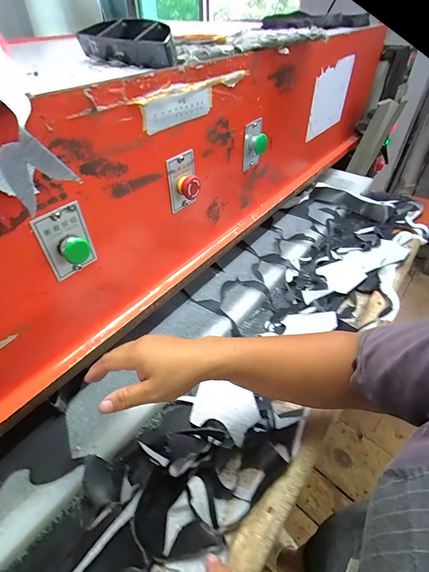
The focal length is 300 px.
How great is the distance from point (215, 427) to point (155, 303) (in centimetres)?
23.0

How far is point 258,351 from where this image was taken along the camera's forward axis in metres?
0.355

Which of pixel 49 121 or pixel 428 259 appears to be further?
pixel 428 259

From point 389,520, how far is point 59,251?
419 mm

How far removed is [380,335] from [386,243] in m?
0.498

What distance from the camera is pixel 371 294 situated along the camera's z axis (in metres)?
0.645

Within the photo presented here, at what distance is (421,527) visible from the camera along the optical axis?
20.7 centimetres

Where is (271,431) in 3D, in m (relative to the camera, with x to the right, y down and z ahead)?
(0.083, 0.213, 0.447)

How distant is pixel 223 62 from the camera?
1.457 ft

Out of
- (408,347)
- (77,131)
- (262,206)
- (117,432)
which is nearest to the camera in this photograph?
(408,347)

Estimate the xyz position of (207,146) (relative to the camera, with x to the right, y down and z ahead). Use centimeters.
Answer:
(-1.2, -23.3, 51.1)

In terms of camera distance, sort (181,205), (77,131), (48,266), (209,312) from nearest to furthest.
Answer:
1. (77,131)
2. (48,266)
3. (181,205)
4. (209,312)

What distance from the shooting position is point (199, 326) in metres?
0.589

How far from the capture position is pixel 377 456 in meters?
1.193

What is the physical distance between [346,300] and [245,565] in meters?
0.491

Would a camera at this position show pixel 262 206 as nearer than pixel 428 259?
Yes

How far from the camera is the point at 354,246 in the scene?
79.0cm

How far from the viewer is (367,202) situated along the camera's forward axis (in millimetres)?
876

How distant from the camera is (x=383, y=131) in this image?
1169 mm

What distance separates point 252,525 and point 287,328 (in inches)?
13.47

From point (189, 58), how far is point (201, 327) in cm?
42.9

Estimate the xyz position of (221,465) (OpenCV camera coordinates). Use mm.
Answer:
(10, 255, 432)

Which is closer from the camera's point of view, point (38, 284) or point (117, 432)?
point (38, 284)
